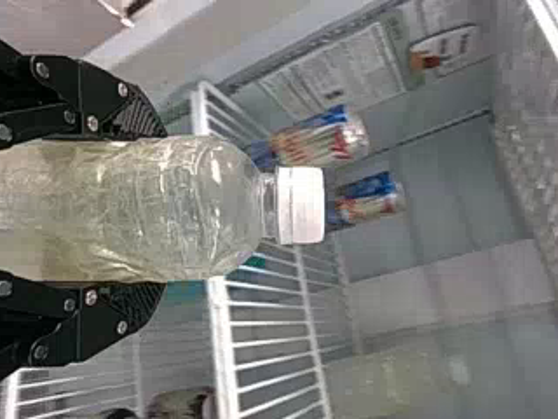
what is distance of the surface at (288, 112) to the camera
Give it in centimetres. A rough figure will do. Its depth is about 48 centimetres.
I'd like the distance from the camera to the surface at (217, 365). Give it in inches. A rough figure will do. The camera is 11 inches from the surface at (217, 365).
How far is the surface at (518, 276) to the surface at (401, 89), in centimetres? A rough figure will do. I get 29 centimetres.
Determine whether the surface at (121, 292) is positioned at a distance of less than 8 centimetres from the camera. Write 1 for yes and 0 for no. 0
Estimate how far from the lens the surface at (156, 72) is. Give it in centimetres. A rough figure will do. The depth is 38 centimetres.
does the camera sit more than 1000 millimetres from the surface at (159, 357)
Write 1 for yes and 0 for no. 0
